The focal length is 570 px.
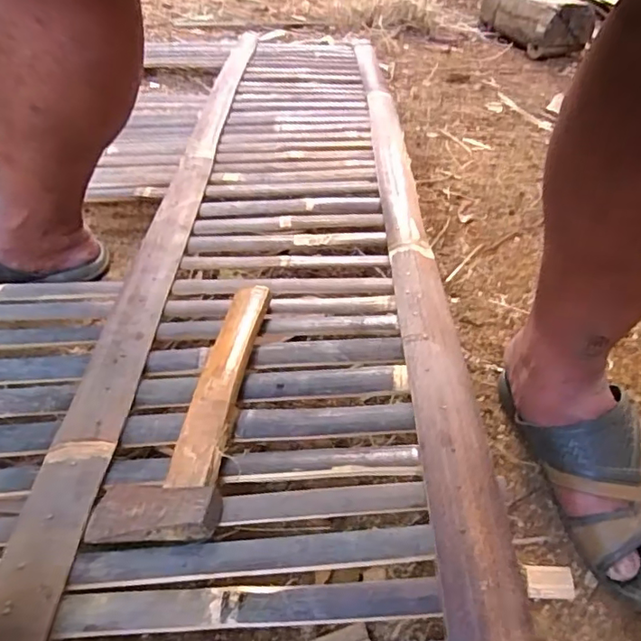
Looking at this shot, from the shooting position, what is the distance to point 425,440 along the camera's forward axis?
0.426 meters

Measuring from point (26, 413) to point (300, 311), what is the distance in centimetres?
25.7

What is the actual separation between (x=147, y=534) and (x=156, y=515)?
1.4cm

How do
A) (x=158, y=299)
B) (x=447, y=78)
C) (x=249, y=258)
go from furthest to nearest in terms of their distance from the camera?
1. (x=447, y=78)
2. (x=249, y=258)
3. (x=158, y=299)

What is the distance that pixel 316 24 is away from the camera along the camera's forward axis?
5.222 feet

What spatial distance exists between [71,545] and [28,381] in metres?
0.200

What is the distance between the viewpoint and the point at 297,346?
0.536 m

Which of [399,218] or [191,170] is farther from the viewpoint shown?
[191,170]

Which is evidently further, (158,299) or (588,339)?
(158,299)

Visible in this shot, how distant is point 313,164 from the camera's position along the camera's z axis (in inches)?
34.15

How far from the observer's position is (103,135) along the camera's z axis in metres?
0.590

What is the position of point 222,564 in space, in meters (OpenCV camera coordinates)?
(-0.064, 0.161, 0.371)

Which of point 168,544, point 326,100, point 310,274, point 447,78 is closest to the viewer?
point 168,544

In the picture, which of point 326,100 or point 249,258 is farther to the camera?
point 326,100

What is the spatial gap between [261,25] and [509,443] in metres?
1.456

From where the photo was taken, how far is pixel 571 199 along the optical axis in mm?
373

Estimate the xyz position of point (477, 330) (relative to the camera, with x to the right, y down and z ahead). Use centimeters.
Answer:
(18.5, 1.3, 65.3)

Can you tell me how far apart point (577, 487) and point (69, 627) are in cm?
37.7

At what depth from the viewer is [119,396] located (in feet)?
1.617

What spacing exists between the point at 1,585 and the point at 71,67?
1.362 feet

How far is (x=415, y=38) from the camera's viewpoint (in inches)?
58.46

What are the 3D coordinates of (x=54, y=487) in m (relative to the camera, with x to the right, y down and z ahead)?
(-0.191, 0.122, 0.423)

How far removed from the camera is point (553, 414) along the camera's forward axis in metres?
0.465
